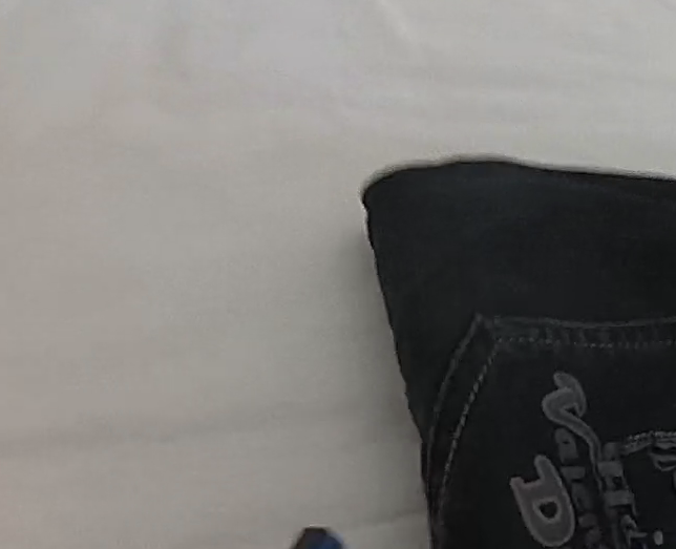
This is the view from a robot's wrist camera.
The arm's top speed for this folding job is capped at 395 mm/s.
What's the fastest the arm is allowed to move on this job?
395 mm/s
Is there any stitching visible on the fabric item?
Yes, there are lines of stitching along the edge of its pocket.
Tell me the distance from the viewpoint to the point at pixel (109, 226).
~10.4 inches
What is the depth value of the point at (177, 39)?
~14.9 inches
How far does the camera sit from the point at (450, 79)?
~13.2 inches
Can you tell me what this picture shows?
A folded black garment with a stitched pocket and grey lettering lies on a pale, slightly wrinkled cloth surface, with a small dark and blue object peeking in at the bottom edge.
